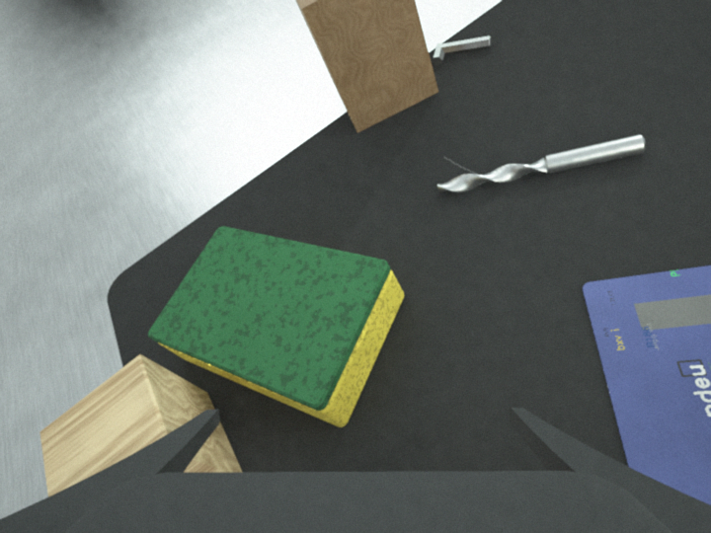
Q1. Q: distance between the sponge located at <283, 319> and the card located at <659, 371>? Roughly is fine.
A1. 0.14 metres

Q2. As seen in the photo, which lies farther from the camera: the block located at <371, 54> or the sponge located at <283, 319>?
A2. The block

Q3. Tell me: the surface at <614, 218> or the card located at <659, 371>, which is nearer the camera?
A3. The card located at <659, 371>

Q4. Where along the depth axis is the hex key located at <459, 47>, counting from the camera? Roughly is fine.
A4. 0.31 metres

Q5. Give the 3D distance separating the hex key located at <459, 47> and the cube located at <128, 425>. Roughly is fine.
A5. 0.28 metres

